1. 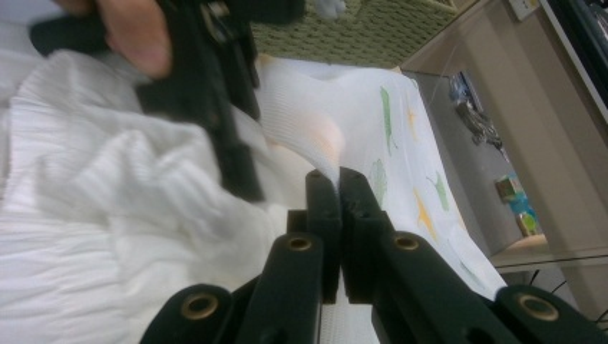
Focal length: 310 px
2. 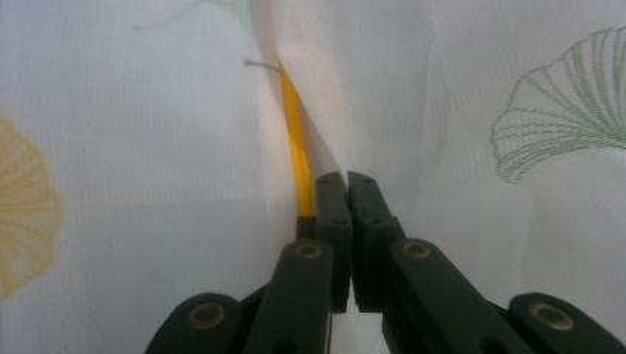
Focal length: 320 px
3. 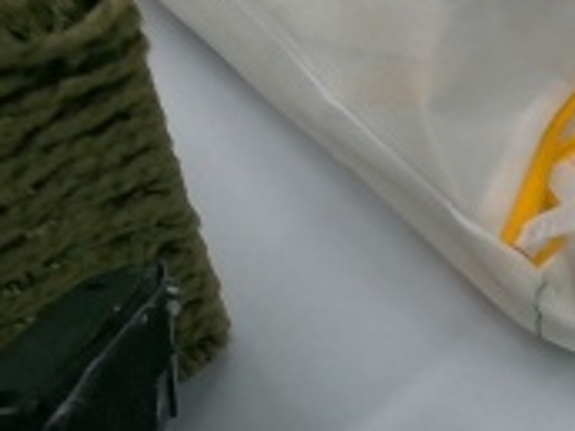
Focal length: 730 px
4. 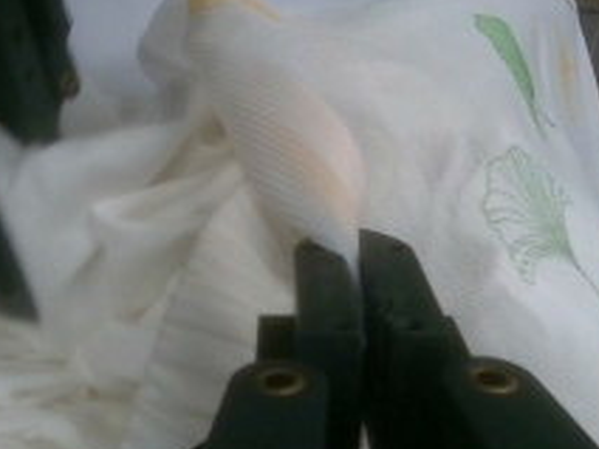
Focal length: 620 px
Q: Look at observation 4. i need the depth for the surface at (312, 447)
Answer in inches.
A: 2.4 inches.
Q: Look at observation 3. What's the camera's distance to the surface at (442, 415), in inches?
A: 7.3 inches.
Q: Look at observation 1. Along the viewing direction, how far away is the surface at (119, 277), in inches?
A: 7.4 inches.
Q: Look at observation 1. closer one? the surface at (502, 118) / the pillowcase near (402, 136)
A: The pillowcase near (402, 136).
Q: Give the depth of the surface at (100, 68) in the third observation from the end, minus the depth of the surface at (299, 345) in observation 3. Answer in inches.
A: -3.1 inches.
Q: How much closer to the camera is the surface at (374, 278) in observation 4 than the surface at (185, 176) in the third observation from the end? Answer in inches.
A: 1.0 inches.
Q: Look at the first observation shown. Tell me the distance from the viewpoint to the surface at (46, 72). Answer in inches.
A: 8.0 inches.
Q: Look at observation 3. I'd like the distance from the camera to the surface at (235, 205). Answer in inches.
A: 9.4 inches.
